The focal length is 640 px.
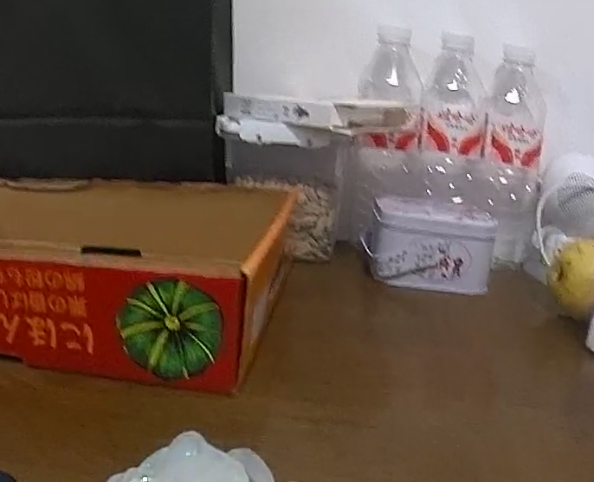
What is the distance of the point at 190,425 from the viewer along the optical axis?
31.3 centimetres

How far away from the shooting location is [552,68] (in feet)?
2.028

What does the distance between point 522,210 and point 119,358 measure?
43.3 cm

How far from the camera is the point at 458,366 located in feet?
1.340

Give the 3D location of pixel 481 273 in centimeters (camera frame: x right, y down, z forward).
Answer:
(16.0, 2.3, 54.7)

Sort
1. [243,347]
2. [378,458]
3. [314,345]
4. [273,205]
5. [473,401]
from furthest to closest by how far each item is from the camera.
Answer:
[273,205] → [314,345] → [473,401] → [243,347] → [378,458]

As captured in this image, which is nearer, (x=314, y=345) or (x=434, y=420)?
(x=434, y=420)

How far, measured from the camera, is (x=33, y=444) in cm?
28.3

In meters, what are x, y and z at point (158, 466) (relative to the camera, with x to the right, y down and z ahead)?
(-0.030, 0.050, 0.134)

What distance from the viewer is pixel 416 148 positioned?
0.602 metres

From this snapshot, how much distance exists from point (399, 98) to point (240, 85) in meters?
0.162

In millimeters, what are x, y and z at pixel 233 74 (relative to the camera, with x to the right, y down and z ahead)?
(-61, -174, 651)

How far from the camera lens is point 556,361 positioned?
43.4 centimetres

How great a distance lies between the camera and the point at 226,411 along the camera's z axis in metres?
0.331

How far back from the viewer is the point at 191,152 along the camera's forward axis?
553mm

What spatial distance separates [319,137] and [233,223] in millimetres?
104

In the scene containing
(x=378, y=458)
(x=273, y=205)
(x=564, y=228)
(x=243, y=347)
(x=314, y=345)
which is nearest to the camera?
(x=378, y=458)

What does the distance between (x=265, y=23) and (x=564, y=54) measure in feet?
1.007

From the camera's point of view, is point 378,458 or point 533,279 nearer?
point 378,458

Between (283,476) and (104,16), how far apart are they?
1.410ft

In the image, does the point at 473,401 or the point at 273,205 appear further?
the point at 273,205

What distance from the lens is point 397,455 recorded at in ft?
0.999

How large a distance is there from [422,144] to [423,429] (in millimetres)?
335
